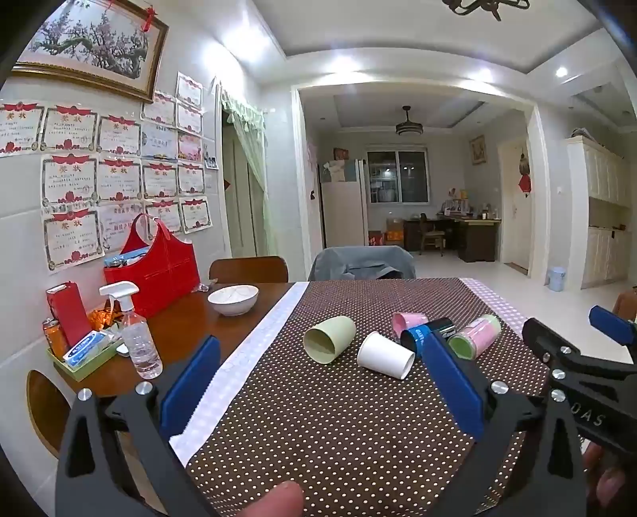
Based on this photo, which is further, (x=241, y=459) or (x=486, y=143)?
(x=486, y=143)

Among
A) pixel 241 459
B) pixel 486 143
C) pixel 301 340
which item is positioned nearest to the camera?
pixel 241 459

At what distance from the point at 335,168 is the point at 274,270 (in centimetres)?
316.4

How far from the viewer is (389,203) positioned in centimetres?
496.2

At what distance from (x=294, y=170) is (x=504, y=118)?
344.0cm

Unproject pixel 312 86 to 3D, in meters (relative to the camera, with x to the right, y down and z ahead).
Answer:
(-0.081, -1.963, 2.144)

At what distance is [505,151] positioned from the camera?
9.226 ft

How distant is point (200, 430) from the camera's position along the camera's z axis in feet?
0.924

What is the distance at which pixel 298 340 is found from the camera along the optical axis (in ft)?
1.830

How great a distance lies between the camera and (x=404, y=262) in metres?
1.127

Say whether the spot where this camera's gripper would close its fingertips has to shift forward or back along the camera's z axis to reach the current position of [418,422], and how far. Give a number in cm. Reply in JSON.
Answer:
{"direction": "forward", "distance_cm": 15.3}

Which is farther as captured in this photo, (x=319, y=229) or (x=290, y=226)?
(x=319, y=229)

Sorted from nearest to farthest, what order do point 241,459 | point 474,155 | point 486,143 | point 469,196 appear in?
point 241,459, point 486,143, point 474,155, point 469,196

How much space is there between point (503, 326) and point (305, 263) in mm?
2274

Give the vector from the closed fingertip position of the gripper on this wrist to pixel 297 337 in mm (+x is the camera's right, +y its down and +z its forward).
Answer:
(-55, 135, 436)

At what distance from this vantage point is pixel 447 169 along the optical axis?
4465mm

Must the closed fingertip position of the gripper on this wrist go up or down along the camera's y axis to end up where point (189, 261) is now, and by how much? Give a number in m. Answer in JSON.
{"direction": "up", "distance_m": 0.059}

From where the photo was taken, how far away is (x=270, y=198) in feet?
8.174

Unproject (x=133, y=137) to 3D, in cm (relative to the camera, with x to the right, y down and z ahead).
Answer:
(-83.6, -58.1, 74.5)

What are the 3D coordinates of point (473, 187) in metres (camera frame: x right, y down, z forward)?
(3.117, -1.619, 4.093)

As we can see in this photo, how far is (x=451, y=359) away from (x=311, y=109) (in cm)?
394.7

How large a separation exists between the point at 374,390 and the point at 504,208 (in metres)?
4.168

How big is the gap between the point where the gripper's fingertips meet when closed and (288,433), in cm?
26.3

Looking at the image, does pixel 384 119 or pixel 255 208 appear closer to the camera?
pixel 255 208

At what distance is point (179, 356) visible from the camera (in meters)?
0.487

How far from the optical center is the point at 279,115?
2.296 meters

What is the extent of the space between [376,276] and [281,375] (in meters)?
0.792
